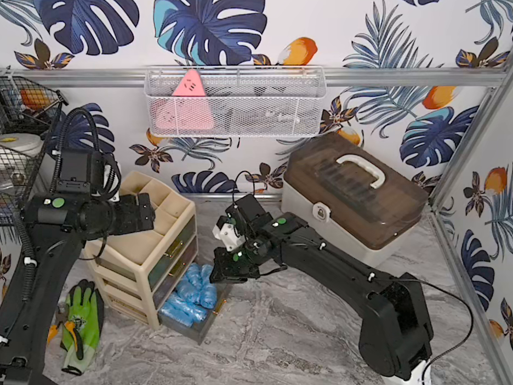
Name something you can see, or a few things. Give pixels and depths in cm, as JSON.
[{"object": "pink triangle item", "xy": [188, 108], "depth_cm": 95.8}, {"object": "beige drawer organizer cabinet", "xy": [133, 269], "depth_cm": 78.0}, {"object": "green black work glove", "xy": [84, 301], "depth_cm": 99.0}]
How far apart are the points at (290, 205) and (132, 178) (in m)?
0.462
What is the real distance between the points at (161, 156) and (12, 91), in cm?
40.5
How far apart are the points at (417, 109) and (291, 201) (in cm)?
39.4
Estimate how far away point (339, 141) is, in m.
1.102
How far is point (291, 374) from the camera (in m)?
0.903
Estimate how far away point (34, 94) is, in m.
0.959
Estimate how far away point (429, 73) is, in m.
0.966
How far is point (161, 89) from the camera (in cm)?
94.8
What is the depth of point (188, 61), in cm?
94.9
